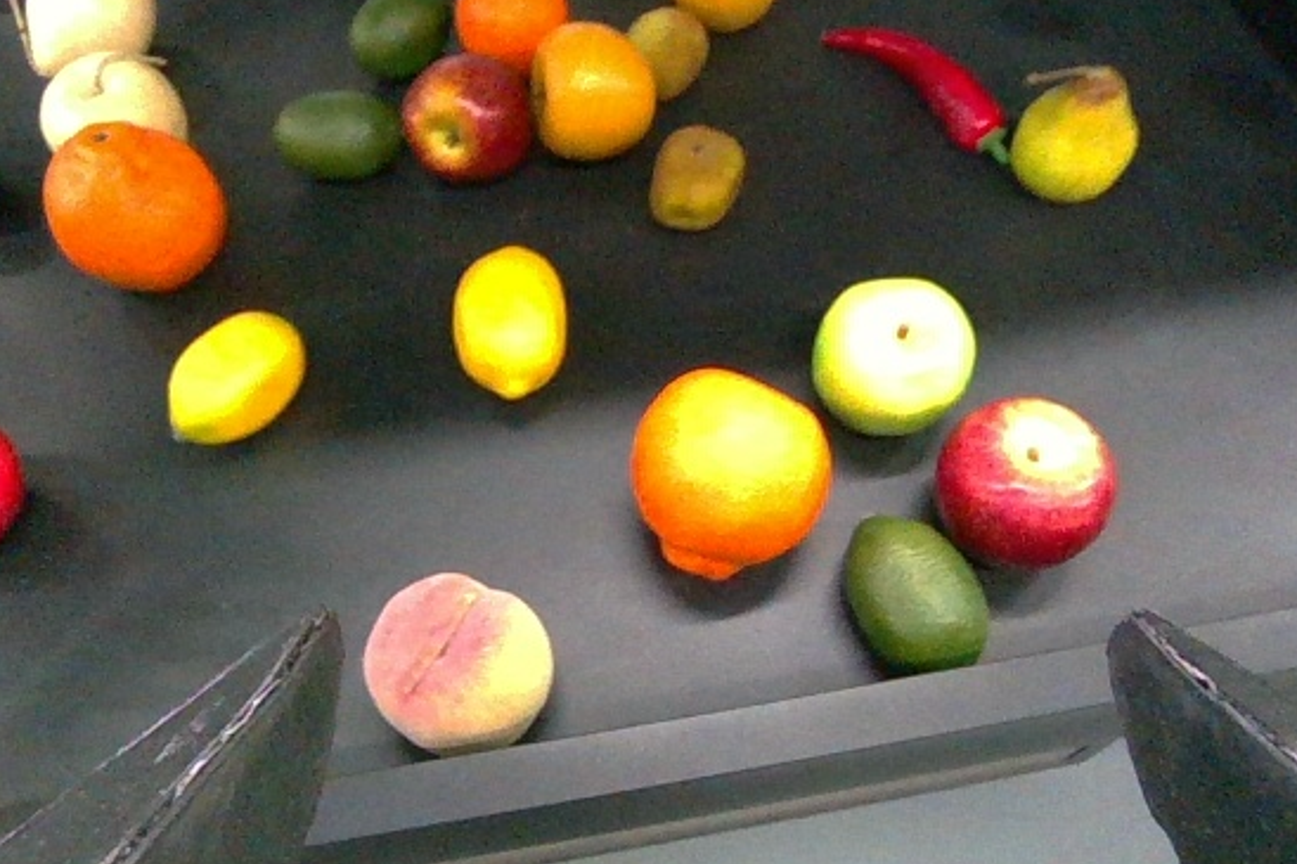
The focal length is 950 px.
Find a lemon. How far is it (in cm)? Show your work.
Pixel: (507, 318)
Edge pixels: (508, 247), (508, 401)
Size in the image = 401 - 247 = 154 px
True size ~ 8.9 cm
Depth = focal length * true size / size in the image = 950 * 8.9 / 154 = 54.9 cm
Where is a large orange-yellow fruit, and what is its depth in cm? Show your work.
Pixel: (727, 467)
Edge pixels: (683, 374), (774, 557)
Size in the image = sqrt((774 - 683)**2 + (557 - 374)**2) = 204 px
True size ~ 9.6 cm
Depth = focal length * true size / size in the image = 950 * 9.6 / 204 = 44.7 cm
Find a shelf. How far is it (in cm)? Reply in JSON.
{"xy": [1255, 304], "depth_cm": 56.0}
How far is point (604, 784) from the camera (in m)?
0.36
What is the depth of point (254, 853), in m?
0.08
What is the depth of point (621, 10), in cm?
72.5
